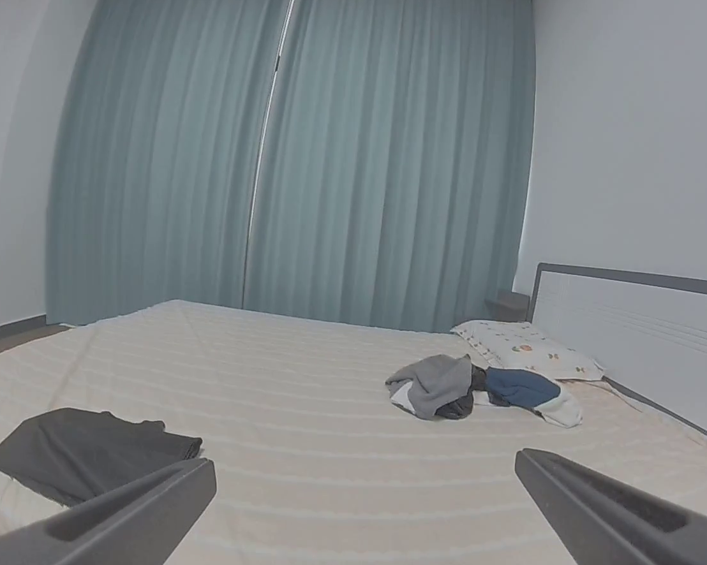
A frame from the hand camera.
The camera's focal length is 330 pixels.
<question>Do you think the spot at pixel (362, 409) or the spot at pixel (126, 455) is closer to the camera?
1: the spot at pixel (362, 409)
2: the spot at pixel (126, 455)</question>
<answer>2</answer>
<question>Kindly provide the distance between the spot at pixel (126, 455) and the spot at pixel (241, 109).
1: 1.99 meters
2: 1.16 meters</question>
<answer>1</answer>
<question>Of the spot at pixel (572, 245) and the spot at pixel (606, 161), which lies nearer to the camera?
1: the spot at pixel (606, 161)
2: the spot at pixel (572, 245)</question>
<answer>1</answer>
